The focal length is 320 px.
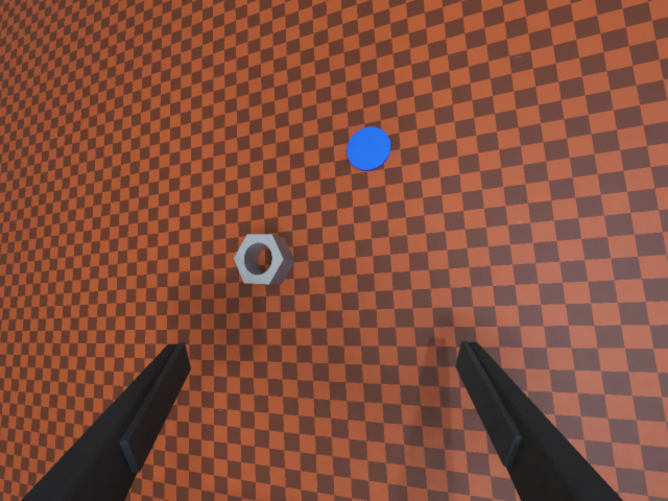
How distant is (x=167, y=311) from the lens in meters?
0.197

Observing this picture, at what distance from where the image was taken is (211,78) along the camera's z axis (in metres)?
0.205

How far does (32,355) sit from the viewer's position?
233 mm

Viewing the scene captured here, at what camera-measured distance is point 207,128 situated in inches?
7.94

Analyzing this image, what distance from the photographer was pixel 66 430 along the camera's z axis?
21.5 centimetres

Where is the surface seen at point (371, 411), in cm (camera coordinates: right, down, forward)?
(1.8, 7.7, 15.1)

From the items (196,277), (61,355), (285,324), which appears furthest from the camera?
(61,355)

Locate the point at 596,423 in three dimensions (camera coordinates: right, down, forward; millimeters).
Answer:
(102, 67, 123)

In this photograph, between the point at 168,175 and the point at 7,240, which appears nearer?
the point at 168,175

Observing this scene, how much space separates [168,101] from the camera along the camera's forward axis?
21.5 cm

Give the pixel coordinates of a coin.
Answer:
[368, 148]

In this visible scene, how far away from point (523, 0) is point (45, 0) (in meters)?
0.374

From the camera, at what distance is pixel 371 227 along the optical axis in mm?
160

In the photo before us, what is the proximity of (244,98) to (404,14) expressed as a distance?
100 millimetres

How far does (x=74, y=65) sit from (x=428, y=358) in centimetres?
33.5

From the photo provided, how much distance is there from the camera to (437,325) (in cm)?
14.6

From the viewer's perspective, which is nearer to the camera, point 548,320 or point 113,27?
point 548,320

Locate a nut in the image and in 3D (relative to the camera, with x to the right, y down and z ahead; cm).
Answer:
(252, 258), at (-4.5, 0.4, 17.4)

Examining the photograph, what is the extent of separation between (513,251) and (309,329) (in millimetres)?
103
